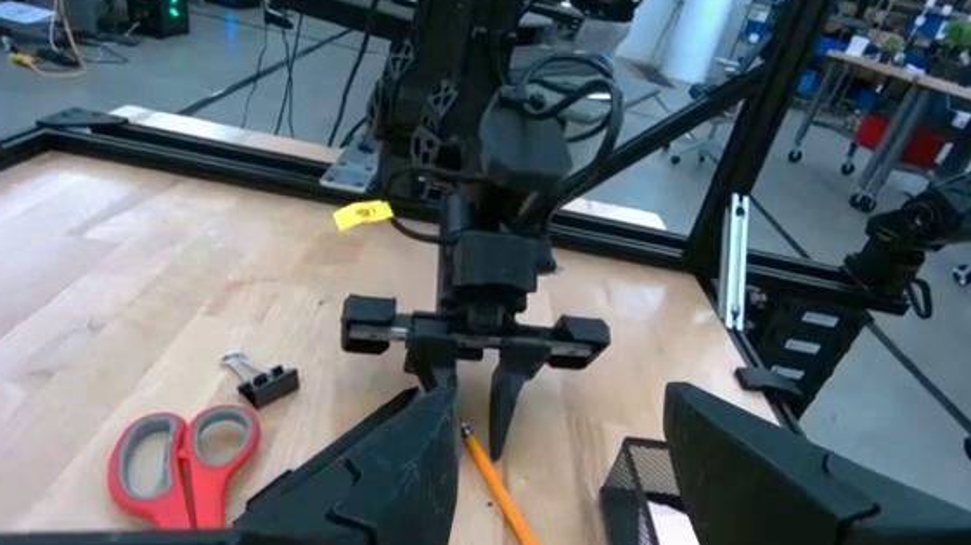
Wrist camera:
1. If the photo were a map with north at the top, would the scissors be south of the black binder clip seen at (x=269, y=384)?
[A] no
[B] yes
[B] yes
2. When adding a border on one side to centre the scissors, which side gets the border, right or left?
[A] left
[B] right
[A] left
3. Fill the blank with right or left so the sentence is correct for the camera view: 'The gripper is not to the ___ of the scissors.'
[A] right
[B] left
[B] left
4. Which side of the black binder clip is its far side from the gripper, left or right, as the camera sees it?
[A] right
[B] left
[B] left
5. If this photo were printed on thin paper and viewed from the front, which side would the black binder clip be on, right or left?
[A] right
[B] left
[B] left
